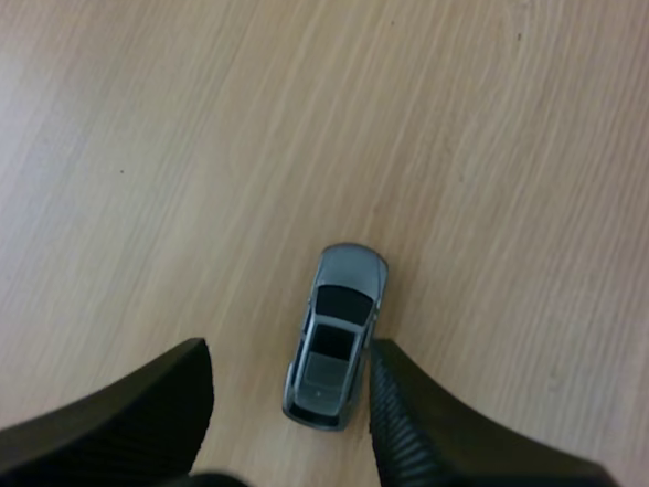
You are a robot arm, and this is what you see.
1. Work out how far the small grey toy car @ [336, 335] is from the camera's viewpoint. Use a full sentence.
Measured from the camera, the small grey toy car @ [336, 335] is 14.8cm away.
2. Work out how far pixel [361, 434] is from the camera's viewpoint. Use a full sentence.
Measured from the camera, pixel [361, 434] is 16.2cm away.
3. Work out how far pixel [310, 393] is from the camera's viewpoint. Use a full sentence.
Measured from the camera, pixel [310, 393] is 14.6cm away.
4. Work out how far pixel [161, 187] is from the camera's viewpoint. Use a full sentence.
Measured from the camera, pixel [161, 187] is 18.8cm away.
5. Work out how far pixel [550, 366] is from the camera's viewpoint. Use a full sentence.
Measured from the camera, pixel [550, 366] is 15.6cm away.
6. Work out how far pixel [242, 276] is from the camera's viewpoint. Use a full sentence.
Measured from the camera, pixel [242, 276] is 17.7cm away.
